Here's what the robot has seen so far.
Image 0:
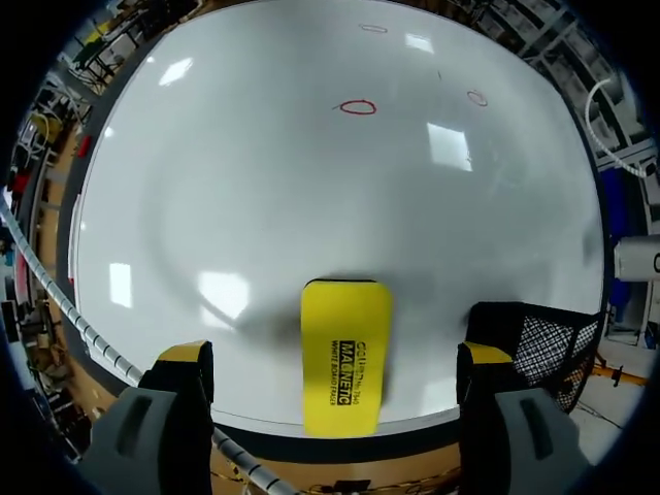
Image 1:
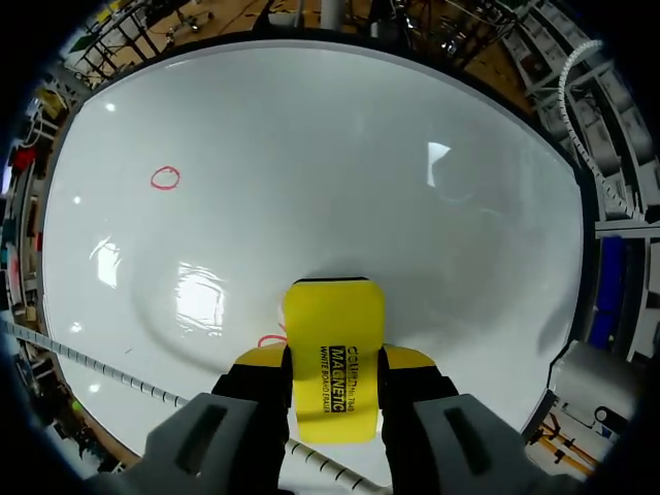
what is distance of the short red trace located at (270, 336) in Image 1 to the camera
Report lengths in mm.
approx. 128 millimetres
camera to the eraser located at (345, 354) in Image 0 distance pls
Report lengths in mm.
approx. 111 millimetres
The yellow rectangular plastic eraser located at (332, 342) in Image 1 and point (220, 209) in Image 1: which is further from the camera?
point (220, 209) in Image 1
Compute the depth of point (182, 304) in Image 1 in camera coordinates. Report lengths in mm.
approx. 123 millimetres
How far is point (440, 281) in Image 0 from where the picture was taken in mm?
approx. 143 millimetres
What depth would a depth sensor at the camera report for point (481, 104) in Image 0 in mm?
approx. 156 millimetres
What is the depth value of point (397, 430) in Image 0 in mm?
approx. 136 millimetres
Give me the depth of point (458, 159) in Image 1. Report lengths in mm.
approx. 137 millimetres
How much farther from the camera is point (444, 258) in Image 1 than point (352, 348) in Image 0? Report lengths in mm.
25 millimetres
